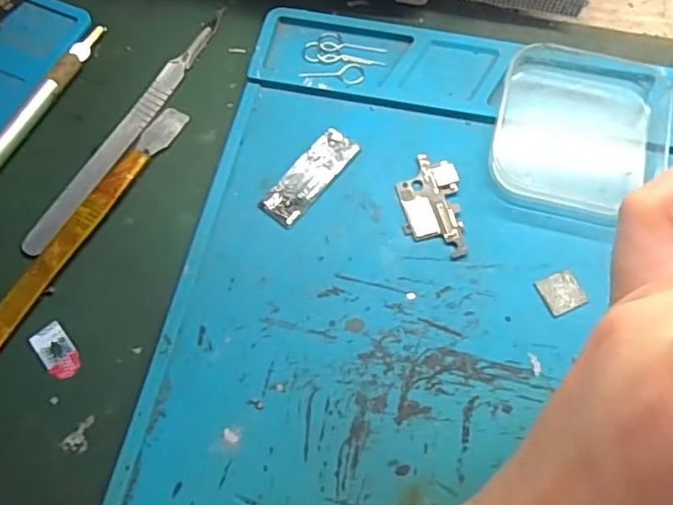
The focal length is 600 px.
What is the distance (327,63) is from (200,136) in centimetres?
6.2

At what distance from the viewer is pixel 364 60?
25.1 cm

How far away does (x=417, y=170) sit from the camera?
231 mm

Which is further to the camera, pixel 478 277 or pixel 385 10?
pixel 385 10

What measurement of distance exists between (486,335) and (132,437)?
119mm

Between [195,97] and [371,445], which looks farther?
[195,97]

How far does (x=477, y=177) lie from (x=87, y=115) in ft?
0.519

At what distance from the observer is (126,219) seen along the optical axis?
0.227 meters

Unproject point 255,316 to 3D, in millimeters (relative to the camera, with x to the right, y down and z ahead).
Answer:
(-27, 21, 212)

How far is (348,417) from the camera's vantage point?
20.1cm

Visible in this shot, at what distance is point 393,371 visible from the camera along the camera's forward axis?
0.674 ft

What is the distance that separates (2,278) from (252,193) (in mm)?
91

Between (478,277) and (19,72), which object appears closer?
(478,277)

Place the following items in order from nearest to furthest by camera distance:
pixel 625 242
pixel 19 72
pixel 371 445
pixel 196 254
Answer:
pixel 625 242 < pixel 371 445 < pixel 196 254 < pixel 19 72

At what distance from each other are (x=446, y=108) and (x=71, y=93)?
0.505ft

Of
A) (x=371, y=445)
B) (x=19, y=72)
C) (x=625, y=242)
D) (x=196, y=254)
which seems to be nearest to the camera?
(x=625, y=242)

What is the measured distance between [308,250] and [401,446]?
0.073 meters

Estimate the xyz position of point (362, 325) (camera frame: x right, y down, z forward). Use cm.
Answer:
(0.9, 2.4, 21.1)

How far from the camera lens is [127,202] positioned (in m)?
0.229

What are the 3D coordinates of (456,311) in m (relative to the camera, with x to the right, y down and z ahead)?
(0.042, 0.020, 0.212)

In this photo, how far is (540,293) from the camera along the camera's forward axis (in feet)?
0.699

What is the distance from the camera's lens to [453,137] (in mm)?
237

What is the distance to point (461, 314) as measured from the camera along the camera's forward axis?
0.696 ft
